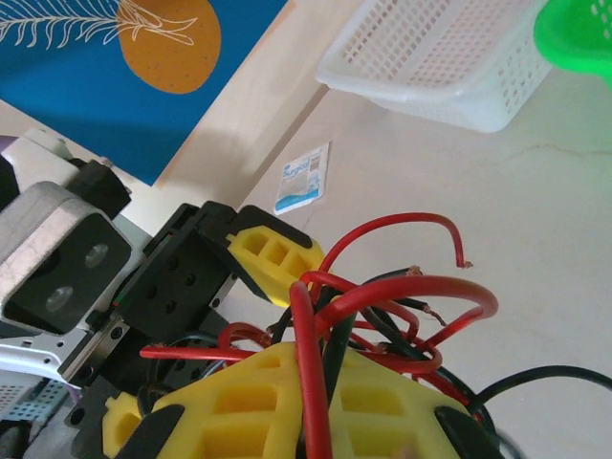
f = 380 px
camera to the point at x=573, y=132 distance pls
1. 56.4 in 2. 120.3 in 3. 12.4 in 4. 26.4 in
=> 3. 12.4 in
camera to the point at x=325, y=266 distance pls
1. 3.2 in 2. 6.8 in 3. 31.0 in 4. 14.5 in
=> 2. 6.8 in
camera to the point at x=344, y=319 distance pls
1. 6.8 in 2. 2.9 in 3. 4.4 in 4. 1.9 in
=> 2. 2.9 in
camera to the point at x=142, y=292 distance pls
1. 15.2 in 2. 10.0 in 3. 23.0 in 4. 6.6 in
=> 4. 6.6 in
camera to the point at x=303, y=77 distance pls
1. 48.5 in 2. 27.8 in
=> 2. 27.8 in
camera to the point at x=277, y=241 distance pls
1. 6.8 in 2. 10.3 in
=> 1. 6.8 in
